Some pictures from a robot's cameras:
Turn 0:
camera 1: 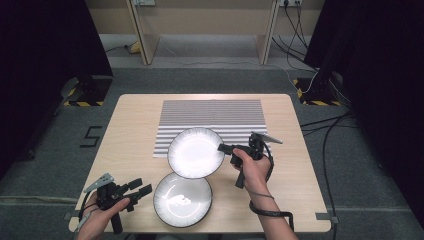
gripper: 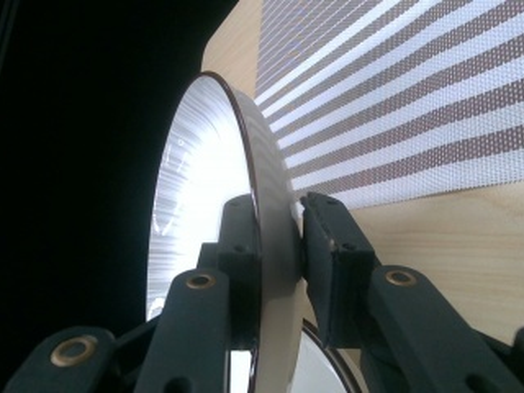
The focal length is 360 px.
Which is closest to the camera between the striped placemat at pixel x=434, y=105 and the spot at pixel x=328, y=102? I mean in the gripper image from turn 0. the striped placemat at pixel x=434, y=105
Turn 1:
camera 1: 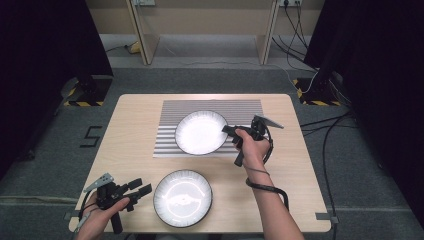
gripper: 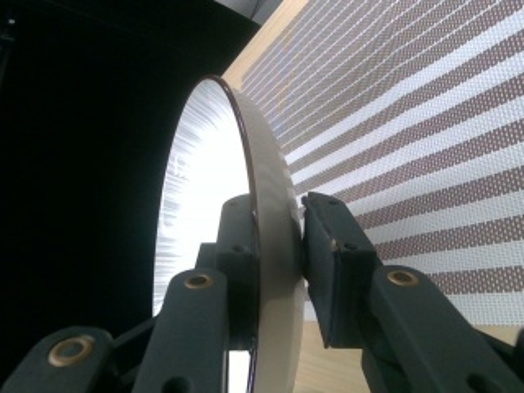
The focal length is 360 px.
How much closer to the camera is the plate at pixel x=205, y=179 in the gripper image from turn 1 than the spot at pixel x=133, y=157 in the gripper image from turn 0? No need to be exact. 99 cm
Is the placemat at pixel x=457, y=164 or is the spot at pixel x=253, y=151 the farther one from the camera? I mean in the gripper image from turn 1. the placemat at pixel x=457, y=164
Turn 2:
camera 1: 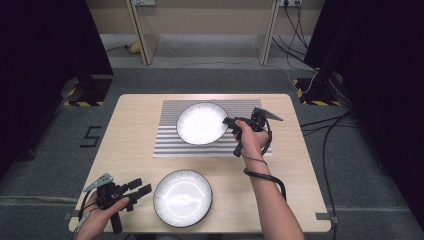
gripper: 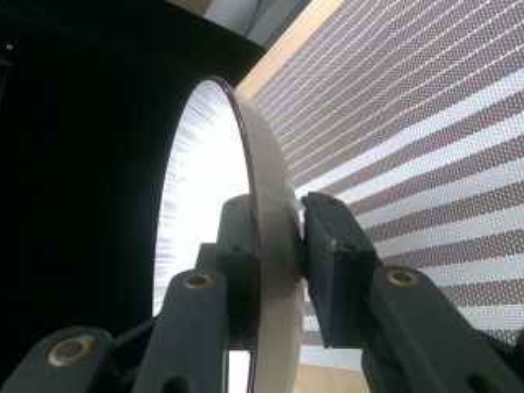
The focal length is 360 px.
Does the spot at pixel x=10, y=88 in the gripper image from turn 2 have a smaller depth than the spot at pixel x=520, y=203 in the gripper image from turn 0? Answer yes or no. no
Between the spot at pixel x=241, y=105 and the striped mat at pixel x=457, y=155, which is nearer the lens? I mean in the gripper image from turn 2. the spot at pixel x=241, y=105
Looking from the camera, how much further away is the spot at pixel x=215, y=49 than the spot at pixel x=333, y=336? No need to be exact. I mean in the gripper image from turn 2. 126 cm
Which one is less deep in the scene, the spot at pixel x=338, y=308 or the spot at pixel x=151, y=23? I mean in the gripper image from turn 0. the spot at pixel x=338, y=308
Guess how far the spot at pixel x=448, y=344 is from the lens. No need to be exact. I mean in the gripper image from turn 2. 5 cm
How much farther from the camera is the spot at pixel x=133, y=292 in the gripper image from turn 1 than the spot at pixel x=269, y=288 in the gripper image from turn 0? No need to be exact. 108 cm
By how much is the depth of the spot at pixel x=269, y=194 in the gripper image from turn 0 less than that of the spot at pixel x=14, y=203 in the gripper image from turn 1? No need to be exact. 95 cm
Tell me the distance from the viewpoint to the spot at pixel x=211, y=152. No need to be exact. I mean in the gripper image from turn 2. 21 cm
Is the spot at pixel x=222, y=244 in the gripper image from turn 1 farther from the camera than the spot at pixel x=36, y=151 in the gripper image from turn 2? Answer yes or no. no
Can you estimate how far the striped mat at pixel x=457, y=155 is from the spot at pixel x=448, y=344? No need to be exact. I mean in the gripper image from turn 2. 18 cm
